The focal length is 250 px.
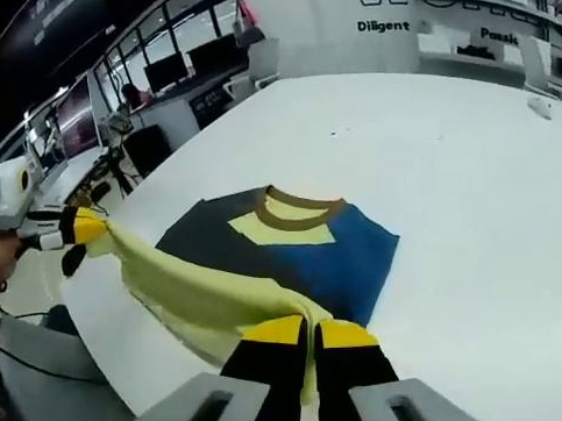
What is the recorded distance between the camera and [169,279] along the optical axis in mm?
198

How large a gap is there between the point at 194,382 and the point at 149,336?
0.868ft

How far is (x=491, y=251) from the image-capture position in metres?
0.204

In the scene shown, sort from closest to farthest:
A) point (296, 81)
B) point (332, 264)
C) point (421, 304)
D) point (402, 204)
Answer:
1. point (421, 304)
2. point (332, 264)
3. point (402, 204)
4. point (296, 81)

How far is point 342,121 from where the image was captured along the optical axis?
0.533 meters

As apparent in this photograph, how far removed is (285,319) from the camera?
0.346 feet

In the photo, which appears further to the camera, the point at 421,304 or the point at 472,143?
the point at 472,143

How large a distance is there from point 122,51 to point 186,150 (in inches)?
221.04

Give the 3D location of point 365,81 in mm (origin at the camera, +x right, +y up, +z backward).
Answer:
(296, 464, -758)

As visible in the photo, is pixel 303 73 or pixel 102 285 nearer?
pixel 102 285

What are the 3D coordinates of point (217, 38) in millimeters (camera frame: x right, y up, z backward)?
(-961, 2366, -2735)

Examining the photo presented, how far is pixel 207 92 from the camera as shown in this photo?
80.78 inches

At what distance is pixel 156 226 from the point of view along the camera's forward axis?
16.67 inches

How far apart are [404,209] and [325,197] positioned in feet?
0.380

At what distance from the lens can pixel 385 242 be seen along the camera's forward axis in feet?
0.852

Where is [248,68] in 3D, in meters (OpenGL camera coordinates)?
(-0.383, 1.516, -2.301)

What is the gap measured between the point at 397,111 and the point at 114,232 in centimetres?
61.3

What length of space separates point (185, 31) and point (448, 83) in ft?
13.781

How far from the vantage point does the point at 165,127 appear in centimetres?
222.0

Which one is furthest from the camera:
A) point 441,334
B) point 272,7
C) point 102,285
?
point 272,7

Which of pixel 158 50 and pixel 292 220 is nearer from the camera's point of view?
pixel 292 220

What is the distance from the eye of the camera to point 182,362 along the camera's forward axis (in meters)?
0.218

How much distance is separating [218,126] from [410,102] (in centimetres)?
58.8
